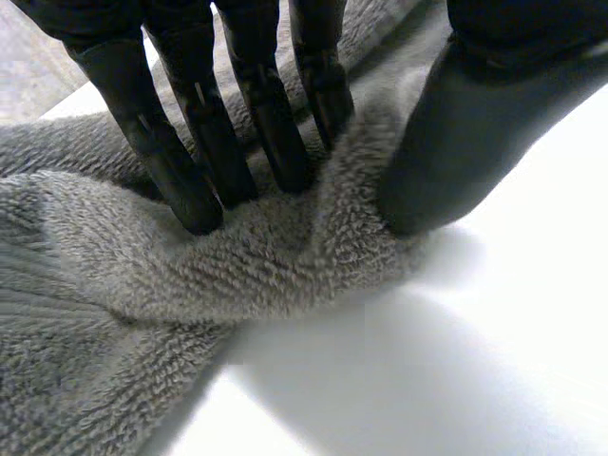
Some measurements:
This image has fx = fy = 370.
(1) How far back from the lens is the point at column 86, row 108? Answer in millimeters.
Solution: I'd estimate 491 mm.
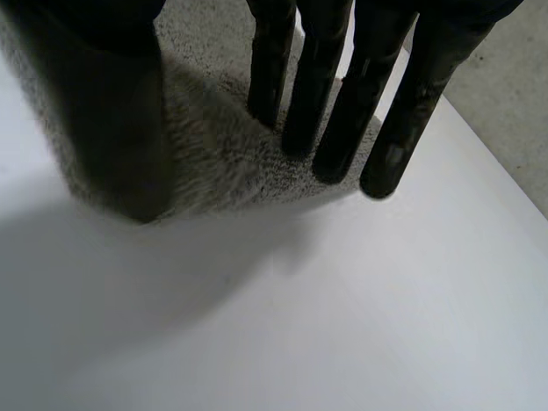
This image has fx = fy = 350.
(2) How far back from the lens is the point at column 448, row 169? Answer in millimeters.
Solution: I'd estimate 409 mm.
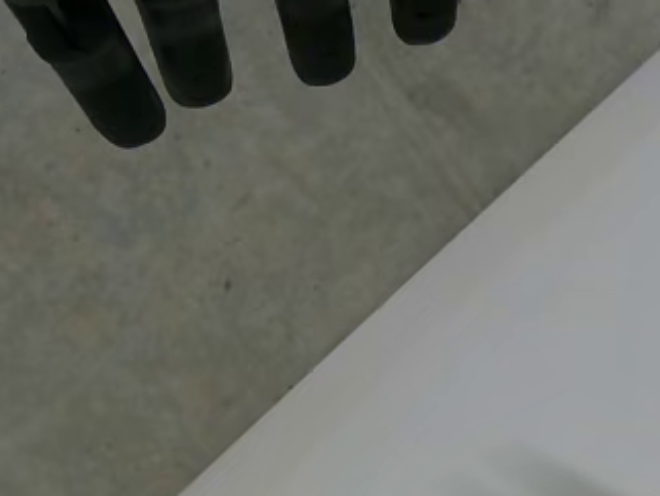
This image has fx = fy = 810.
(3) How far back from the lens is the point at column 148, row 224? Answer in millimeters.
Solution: I'd estimate 663 mm.
